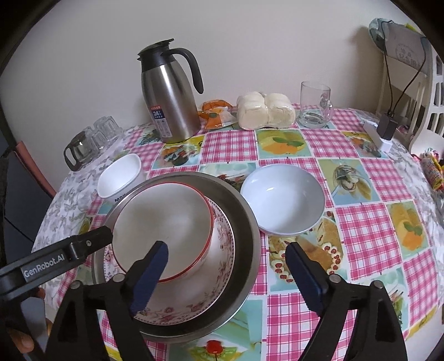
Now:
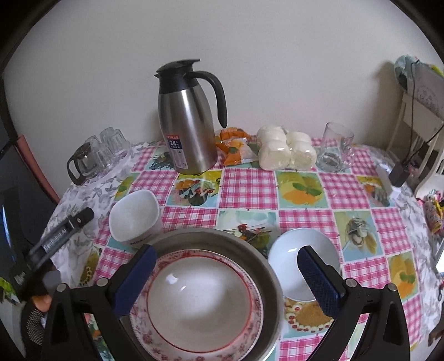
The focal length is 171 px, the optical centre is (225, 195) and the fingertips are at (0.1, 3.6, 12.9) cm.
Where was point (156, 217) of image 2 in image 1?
[137, 171]
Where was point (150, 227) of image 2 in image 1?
[131, 180]
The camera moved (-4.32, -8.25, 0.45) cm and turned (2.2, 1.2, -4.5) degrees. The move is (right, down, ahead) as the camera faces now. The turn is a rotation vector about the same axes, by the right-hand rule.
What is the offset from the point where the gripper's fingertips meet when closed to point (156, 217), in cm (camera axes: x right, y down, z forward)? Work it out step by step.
In image 1: (137, 171)
Lens distortion: too large to triangulate
Estimated depth ≈ 27.2 cm
Right of the camera ≈ -11.6 cm
Down from the camera ≈ 3.7 cm
From the fingertips = (right, down, depth) − fingertips = (-11.6, 3.7, 27.2) − (0.1, 3.6, 12.9) = (-11.7, 0.1, 14.3) cm
Between the fingers? no
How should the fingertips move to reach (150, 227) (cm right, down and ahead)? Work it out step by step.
In image 1: (131, 180)
Lens distortion: too large to triangulate
Estimated depth ≈ 26.1 cm
Right of the camera ≈ -12.4 cm
Down from the camera ≈ 5.3 cm
From the fingertips = (right, down, depth) − fingertips = (-12.4, 5.3, 26.1) − (0.1, 3.6, 12.9) = (-12.5, 1.7, 13.2) cm
Between the fingers? no
